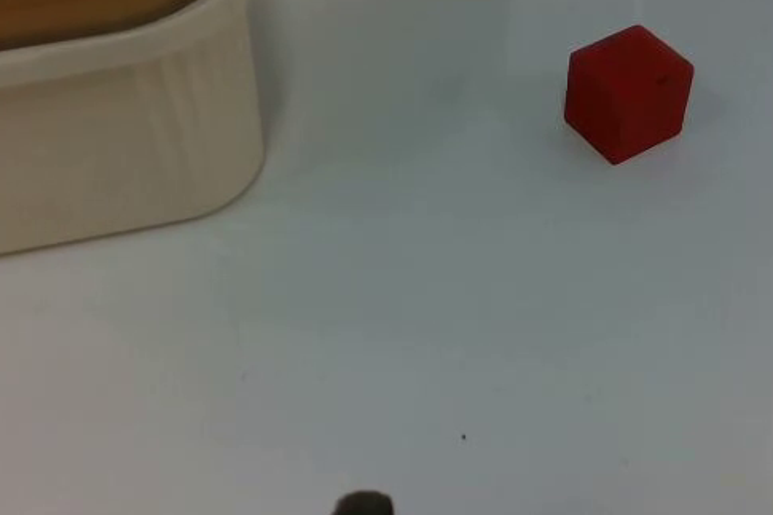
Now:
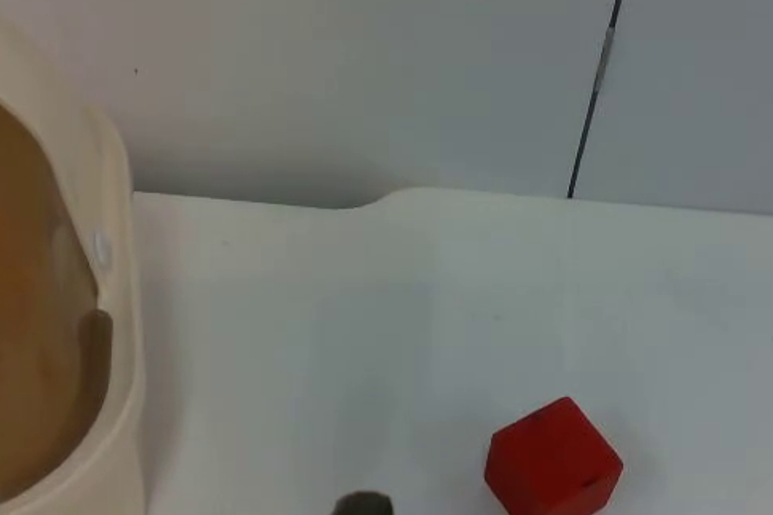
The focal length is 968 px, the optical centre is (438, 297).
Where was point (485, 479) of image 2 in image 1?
[564, 118]
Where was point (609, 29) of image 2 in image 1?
out of view
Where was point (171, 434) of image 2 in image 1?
[280, 103]
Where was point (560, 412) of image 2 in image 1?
[633, 34]
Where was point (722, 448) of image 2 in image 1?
out of view
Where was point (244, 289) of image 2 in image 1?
[336, 2]
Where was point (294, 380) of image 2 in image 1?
[386, 62]
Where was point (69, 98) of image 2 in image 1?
out of view
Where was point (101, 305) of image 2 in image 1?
out of view
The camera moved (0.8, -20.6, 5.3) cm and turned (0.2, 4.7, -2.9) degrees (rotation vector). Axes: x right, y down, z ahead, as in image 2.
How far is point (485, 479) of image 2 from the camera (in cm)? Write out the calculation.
In image 1: (564, 118)
Lens distortion: small
Without the rotation = (564, 118) rotated by (-0.2, -4.7, 2.9) degrees = (493, 127)
Shift in y = 127 − 479 = -352 px
Pixels from centre = 127 − 297 = -170 px
Depth = (focal length × move down − pixels from centre × move ahead) ÷ shift = (968 × (-20.6) − (-170) × 5.3) ÷ (-352) = (-19940.8 − (-901)) ÷ (-352) = -19039.8 ÷ (-352) = 54.1 cm
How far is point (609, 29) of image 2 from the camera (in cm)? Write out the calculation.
In image 1: out of view, so can't triangulate
Depth ≈ 58.3 cm
